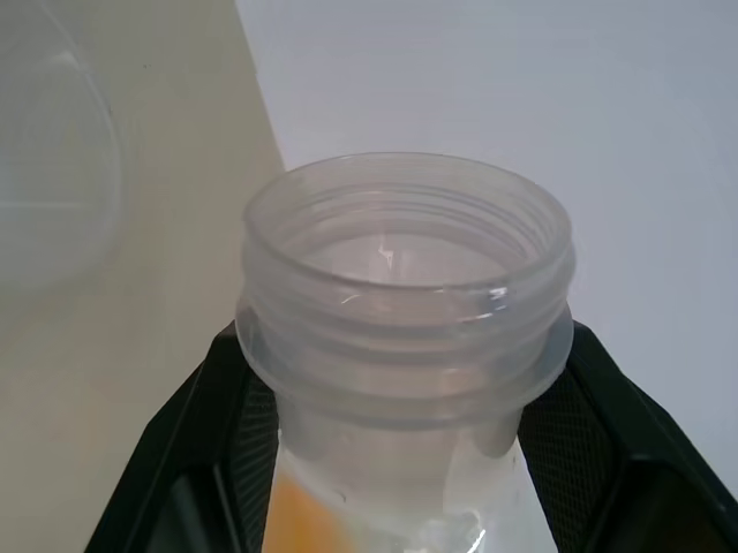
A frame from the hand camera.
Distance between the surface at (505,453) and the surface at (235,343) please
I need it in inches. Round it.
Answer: 2 inches.
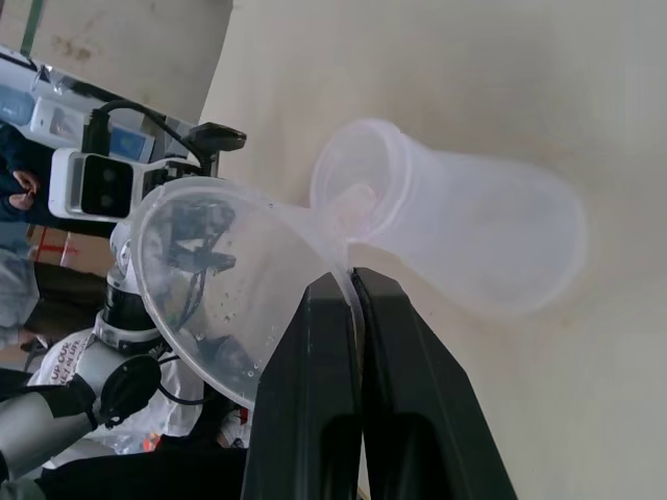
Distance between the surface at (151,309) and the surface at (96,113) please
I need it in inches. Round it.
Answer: 8 inches.
